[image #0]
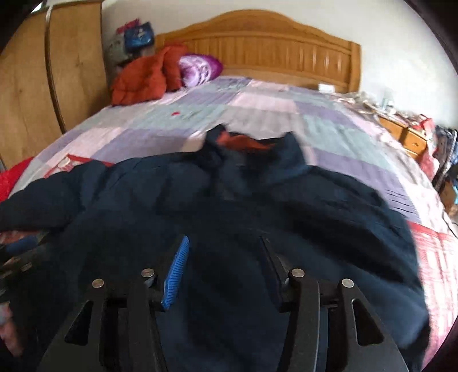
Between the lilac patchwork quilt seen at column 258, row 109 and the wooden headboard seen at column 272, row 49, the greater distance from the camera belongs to the wooden headboard.
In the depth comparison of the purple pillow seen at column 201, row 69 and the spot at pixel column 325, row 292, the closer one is the spot at pixel column 325, row 292.
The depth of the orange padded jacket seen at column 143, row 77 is eighty-eight centimetres.
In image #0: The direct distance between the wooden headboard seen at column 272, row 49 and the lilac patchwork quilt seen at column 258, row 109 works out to one hundred one centimetres.
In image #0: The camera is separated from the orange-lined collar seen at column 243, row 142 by thirty-five centimetres.
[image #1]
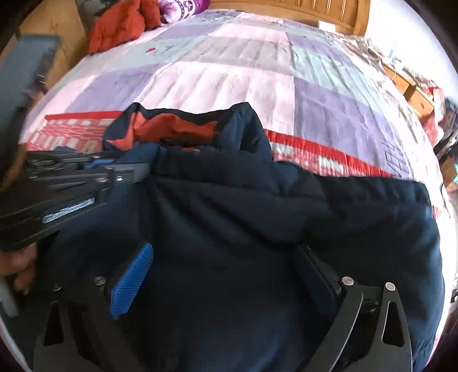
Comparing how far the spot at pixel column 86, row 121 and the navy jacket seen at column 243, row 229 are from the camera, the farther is the spot at pixel column 86, row 121.
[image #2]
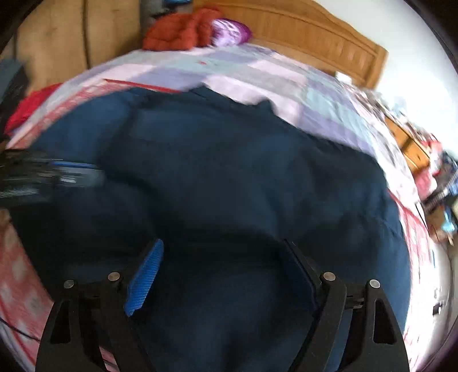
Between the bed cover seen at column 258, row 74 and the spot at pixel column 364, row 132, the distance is fifty centimetres.
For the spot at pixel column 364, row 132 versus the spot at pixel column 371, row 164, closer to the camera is the spot at pixel column 371, row 164.
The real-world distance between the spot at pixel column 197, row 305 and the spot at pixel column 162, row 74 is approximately seventy-two centimetres.
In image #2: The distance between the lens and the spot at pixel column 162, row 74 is fifty-three centimetres.
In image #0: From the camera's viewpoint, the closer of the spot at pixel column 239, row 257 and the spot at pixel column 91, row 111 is the spot at pixel column 239, row 257.
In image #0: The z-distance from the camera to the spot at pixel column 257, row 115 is sixty centimetres.
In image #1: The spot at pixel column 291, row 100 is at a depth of twenty-seven centimetres.
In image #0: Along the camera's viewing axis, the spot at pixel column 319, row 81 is one hundred thirteen centimetres out.
